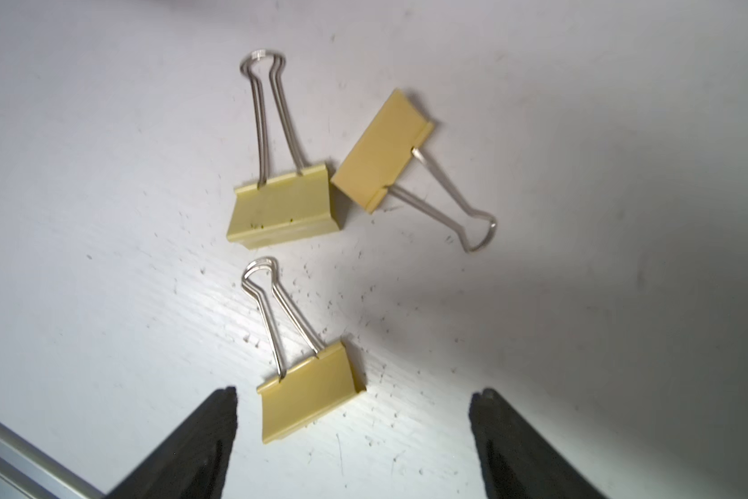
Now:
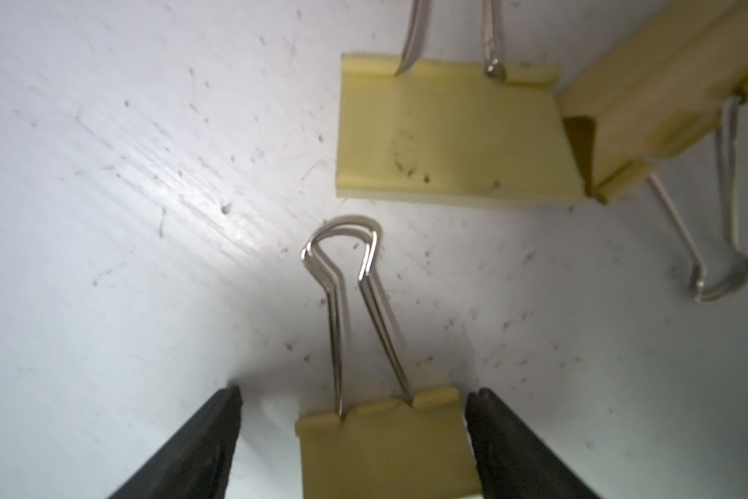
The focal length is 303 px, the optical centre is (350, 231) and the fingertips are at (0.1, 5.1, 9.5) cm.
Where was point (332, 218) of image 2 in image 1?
[252, 261]
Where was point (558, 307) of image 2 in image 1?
[389, 278]
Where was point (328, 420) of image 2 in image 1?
[274, 381]
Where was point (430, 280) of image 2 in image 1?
[311, 281]
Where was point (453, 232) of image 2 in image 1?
[315, 251]
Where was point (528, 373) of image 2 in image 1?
[388, 325]
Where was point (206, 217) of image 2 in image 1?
[194, 278]
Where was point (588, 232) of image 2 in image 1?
[387, 231]
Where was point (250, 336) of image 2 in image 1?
[224, 338]
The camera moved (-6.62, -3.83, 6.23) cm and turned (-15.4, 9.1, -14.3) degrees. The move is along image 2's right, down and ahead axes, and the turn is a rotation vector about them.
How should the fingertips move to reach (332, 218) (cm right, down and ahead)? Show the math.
Same point in image 1: (252, 261)
Lens distortion: small
Corrected for the turn = (252, 261) rotated by (15.4, -9.1, 14.3) degrees = (199, 145)
Shift in x = 199 - 332 = -133 px
Pixels from centre = 199 - 350 = -151 px
Depth = (focal length × move right - pixels from centre × move ahead) / shift = (303 × (-6.62) - (-151) × 6.23) / (-133) = (-2005.86 - (-940.73)) / (-133) = -1065.13 / (-133) = 8.0 cm
Right of the camera = (x - centre x) × depth / focal length = (332 - 350) × 8.0 / 303 = -0.5 cm
Down from the camera = (y - centre y) × depth / focal length = (218 - 231) × 8.0 / 303 = -0.3 cm
Offset = (right, down, depth) - fingertips = (-0.5, -0.3, 8.0) - (0.1, 5.1, 9.5) = (-0.6, -5.4, -1.5) cm
Between the fingers? no
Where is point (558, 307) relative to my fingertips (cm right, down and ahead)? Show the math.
Same point in image 1: (389, 278)
Lens distortion: small
Corrected for the turn = (389, 278) rotated by (15.4, -9.1, 14.3) degrees = (338, 199)
Shift in x = 338 - 558 = -220 px
Pixels from centre = 338 - 350 = -12 px
Depth = (focal length × move right - pixels from centre × move ahead) / shift = (303 × (-6.62) - (-12) × 6.23) / (-220) = (-2005.86 - (-74.76)) / (-220) = -1931.1 / (-220) = 8.8 cm
Right of the camera = (x - centre x) × depth / focal length = (558 - 350) × 8.8 / 303 = 6.0 cm
Down from the camera = (y - centre y) × depth / focal length = (307 - 231) × 8.8 / 303 = 2.2 cm
Offset = (right, down, depth) - fingertips = (6.0, 2.2, 8.8) - (0.1, 5.1, 9.5) = (5.9, -2.9, -0.7) cm
Between the fingers? no
